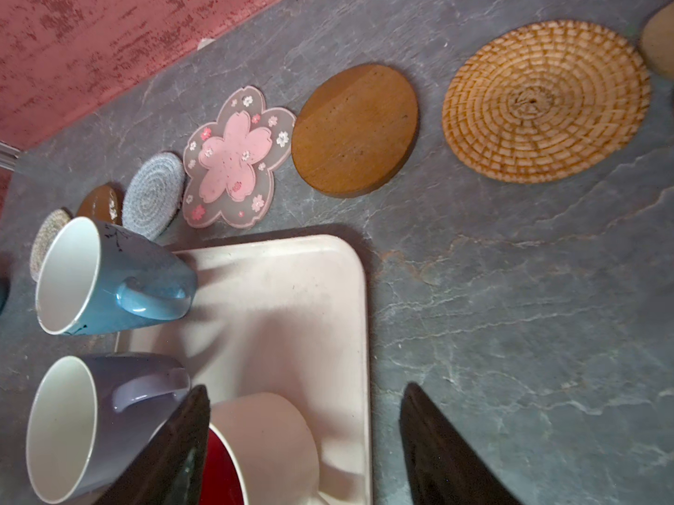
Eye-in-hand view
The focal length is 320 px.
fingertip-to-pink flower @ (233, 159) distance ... 27.3 centimetres
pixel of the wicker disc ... (544, 101)
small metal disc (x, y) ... not in frame
